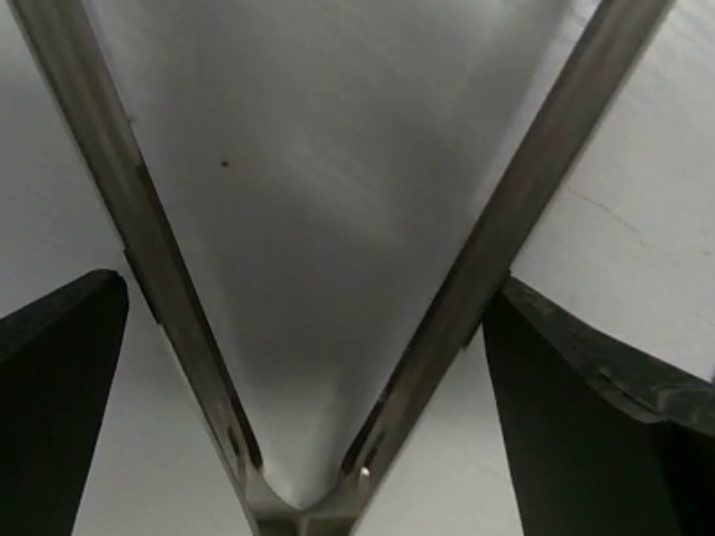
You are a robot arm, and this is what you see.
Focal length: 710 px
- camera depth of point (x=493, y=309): 141 millimetres.
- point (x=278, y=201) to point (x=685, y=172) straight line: 82 millimetres.
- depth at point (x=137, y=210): 143 millimetres.
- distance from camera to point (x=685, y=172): 143 millimetres.
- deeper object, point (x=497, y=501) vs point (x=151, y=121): Point (x=497, y=501).
